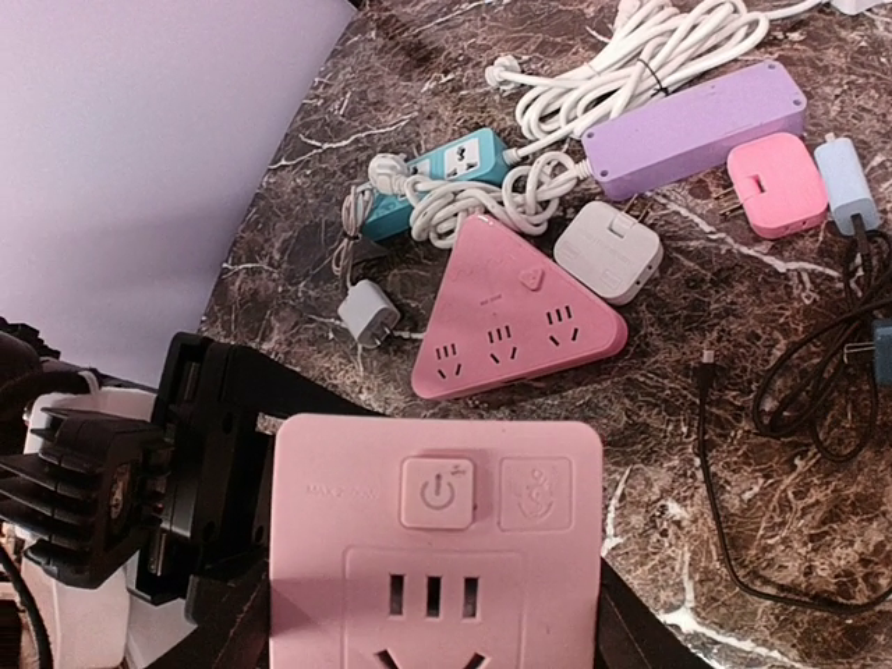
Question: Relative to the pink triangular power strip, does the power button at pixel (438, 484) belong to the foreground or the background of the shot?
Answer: The foreground.

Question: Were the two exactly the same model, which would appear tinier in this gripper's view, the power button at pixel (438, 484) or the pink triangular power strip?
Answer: The pink triangular power strip.

